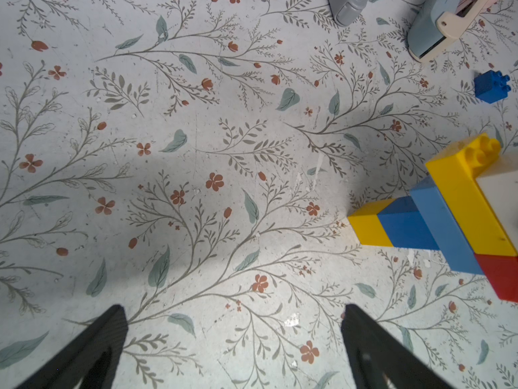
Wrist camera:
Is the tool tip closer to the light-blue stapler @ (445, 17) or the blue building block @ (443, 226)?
Nearer: the blue building block
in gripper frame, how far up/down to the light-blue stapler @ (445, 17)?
14.0 cm up
